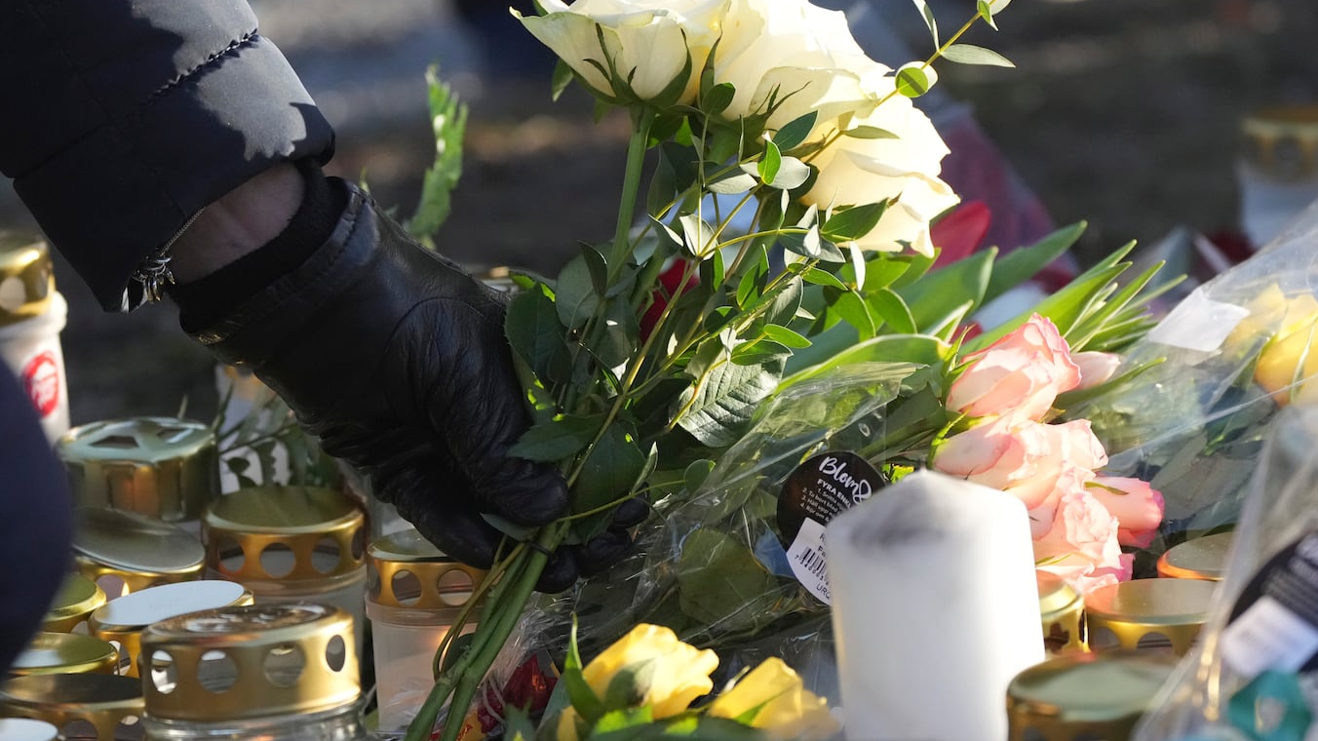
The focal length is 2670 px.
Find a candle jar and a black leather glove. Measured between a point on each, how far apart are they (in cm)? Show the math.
Candle jar: pixel (410, 619), depth ≈ 101.4 cm
Black leather glove: pixel (400, 377), depth ≈ 99.7 cm
Difference in the image plane ≈ 9.2 cm
Depth difference = 101.4 − 99.7 = 1.7 cm
Total distance = √(difference in the image plane² + depth difference²) = √(9.2² + 1.7²) = 9.4 cm
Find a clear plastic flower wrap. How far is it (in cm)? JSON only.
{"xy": [1289, 346], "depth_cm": 103.9}
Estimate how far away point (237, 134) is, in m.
1.004
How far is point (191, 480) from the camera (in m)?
1.131
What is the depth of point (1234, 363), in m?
1.048
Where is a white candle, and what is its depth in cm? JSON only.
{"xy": [932, 615], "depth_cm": 83.5}
